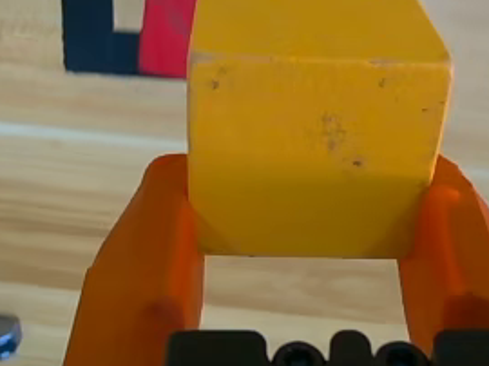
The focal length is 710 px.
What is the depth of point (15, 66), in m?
0.281
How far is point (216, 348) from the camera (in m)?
0.080
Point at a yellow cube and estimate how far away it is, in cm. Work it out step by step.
Position in the image: (319, 75)
Opposite edges: (189, 113), (443, 120)
Size in the image = sqrt((443 - 189)^2 + (120 - 113)^2) = 254 px
True size ≈ 4.3 cm
Distance = focal length * true size / size in the image = 710 * 4.3 / 254 = 12.0 cm
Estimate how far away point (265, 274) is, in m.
0.327
